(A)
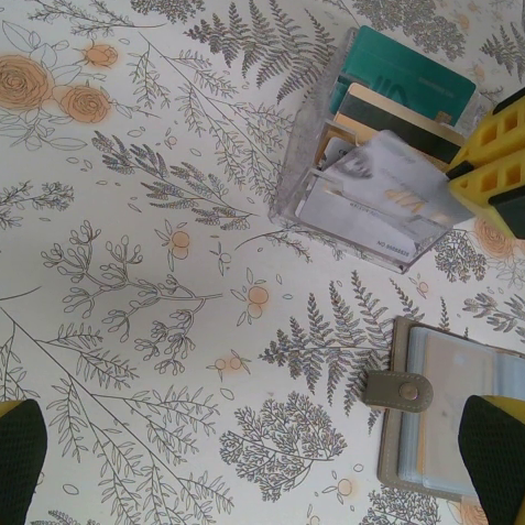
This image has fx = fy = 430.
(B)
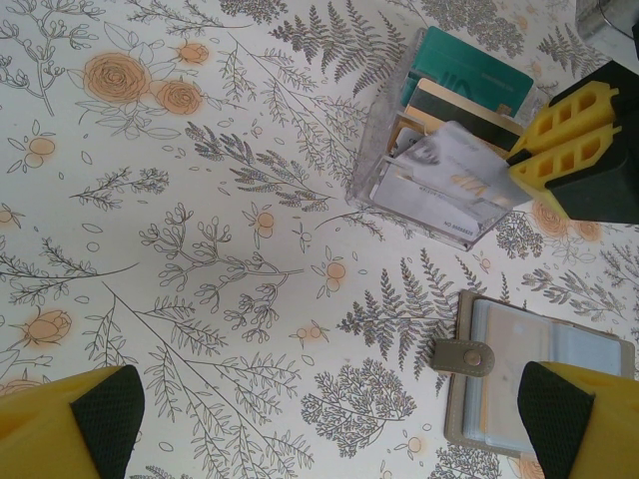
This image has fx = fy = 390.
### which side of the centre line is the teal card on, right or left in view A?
right

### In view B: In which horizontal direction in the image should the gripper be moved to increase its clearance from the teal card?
left

